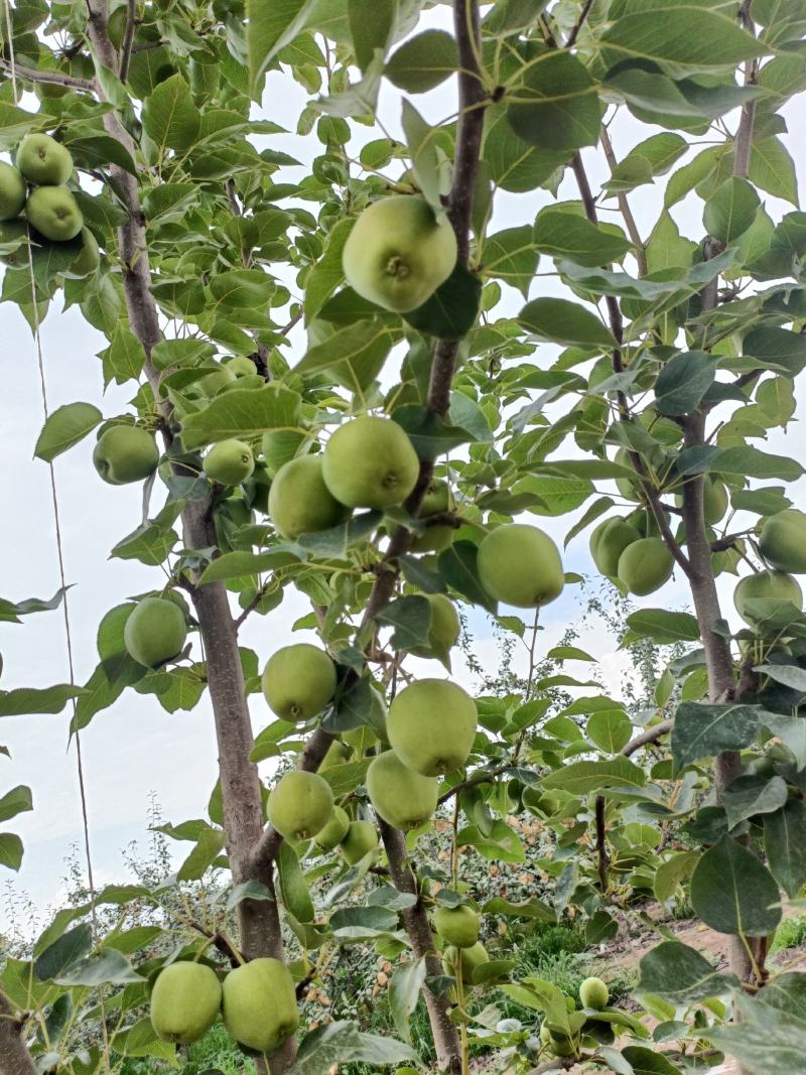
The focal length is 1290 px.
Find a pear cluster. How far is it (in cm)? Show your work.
Position in the image: (235, 998)
Endpoints: (150, 1000), (295, 1005)
Span in pixels = √((295 − 150)² + (1005 − 1000)²) = 145 px
Actual span ≈ 12.4 cm
Distance from the camera = focal length × actual span ÷ span in pixels = 1290 × 12.4 ÷ 145 = 110.3 cm
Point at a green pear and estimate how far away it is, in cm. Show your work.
Position in the image: (399, 253)
Endpoints: (365, 298), (432, 210)
Span in pixels = √((432 − 365)² + (298 − 210)²) = 111 px
Actual span ≈ 6.9 cm
Distance from the camera = focal length × actual span ÷ span in pixels = 1290 × 6.9 ÷ 111 = 80.2 cm
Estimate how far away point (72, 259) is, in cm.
134.8
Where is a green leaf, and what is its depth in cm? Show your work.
Position in the image: (242, 415)
Endpoints: (181, 432), (299, 399)
Span in pixels = √((299 − 181)² + (432 − 399)²) = 123 px
Actual span ≈ 8.9 cm
Distance from the camera = focal length × actual span ÷ span in pixels = 1290 × 8.9 ÷ 123 = 93.3 cm
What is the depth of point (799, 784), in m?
1.119
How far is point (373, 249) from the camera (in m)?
0.799
